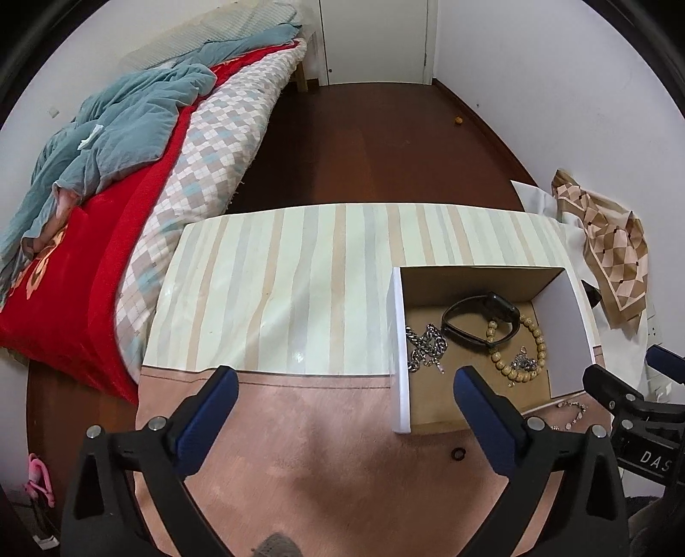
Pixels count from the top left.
Which is nearest the camera out of the bed at [129, 192] and the open cardboard box at [400, 342]?
open cardboard box
depth of the spot at pixel [425, 184]
(in cm) Leave out the unit.
98.1
Find the distance between the spot at pixel [227, 294] and the camera. (in cm) Leave out the unit.
27.1
